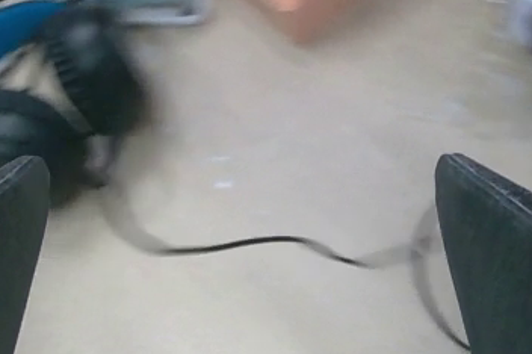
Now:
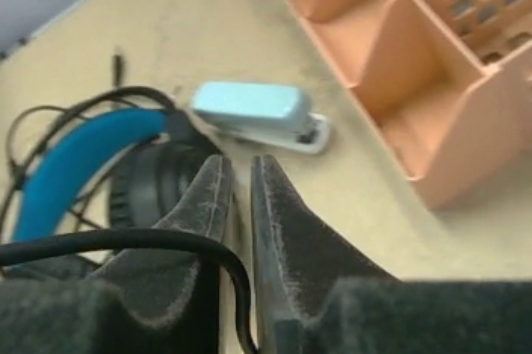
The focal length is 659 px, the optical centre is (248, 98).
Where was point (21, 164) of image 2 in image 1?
out of view
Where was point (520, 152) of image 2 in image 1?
out of view
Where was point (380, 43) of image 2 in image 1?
out of view
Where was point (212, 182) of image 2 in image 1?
on the gripper
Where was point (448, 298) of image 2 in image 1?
on the gripper
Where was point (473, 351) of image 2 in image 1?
on the gripper
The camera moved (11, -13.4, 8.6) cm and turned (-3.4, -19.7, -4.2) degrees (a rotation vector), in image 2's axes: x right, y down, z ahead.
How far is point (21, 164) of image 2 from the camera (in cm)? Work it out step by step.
Same point in image 1: out of view, so can't triangulate
Depth by eye ≈ 61.4 cm
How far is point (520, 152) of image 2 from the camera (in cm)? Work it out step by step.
Same point in image 1: out of view, so can't triangulate
Depth by eye ≈ 38.8 cm
